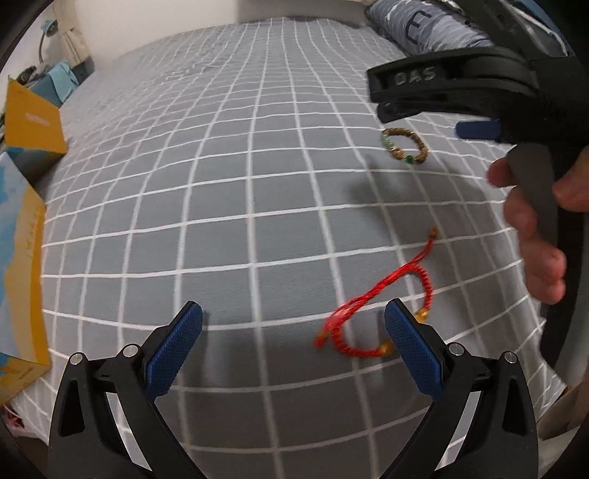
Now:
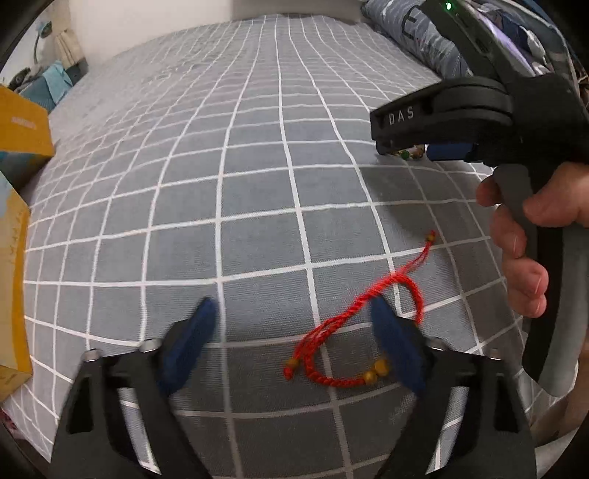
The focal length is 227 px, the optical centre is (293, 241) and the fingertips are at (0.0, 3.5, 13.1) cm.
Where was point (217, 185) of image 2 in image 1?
[246, 185]
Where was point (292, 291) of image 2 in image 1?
[318, 276]
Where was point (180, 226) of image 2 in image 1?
[214, 221]
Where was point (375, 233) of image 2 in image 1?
[386, 228]
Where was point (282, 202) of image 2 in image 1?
[305, 201]
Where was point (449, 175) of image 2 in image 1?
[450, 177]
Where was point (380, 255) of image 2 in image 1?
[391, 247]
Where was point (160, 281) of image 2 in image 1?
[196, 269]
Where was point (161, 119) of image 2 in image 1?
[181, 121]
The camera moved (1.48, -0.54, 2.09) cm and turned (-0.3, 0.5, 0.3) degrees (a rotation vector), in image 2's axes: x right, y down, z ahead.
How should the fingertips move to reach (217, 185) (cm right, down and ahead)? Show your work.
In image 1: (246, 185)
Lens distortion: too large to triangulate
Depth by eye ≈ 14.9 cm
Right of the camera ≈ -5.3 cm
Down from the camera ≈ -3.9 cm
Offset = (right, down, depth) - fingertips = (-5.3, -3.9, 14.9) - (0.0, 3.5, 13.1) = (-5.3, -7.4, 1.8) cm
Would closing now pinch that exact spot? no
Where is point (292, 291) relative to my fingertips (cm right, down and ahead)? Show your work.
In image 1: (318, 276)
Lens distortion: small
Corrected for the turn = (318, 276) rotated by (0.3, -0.5, -0.3) degrees = (316, 275)
Parallax in x = 316 - 292 = 24 px
Pixels from centre = 316 - 293 = 23 px
Depth = (focal length × move right - pixels from centre × move ahead) / parallax = (227 × 1.48 - 23 × 2.09) / 24 = (335.96 - 48.07) / 24 = 287.89 / 24 = 12.0 cm
Right of the camera = (x - centre x) × depth / focal length = (292 - 293) × 12.0 / 227 = -0.1 cm
Down from the camera = (y - centre y) × depth / focal length = (291 - 241) × 12.0 / 227 = 2.6 cm
Offset = (right, down, depth) - fingertips = (-0.1, 2.6, 12.0) - (0.0, 3.5, 13.1) = (-0.1, -0.9, -1.1) cm
Would closing now pinch that exact spot? maybe
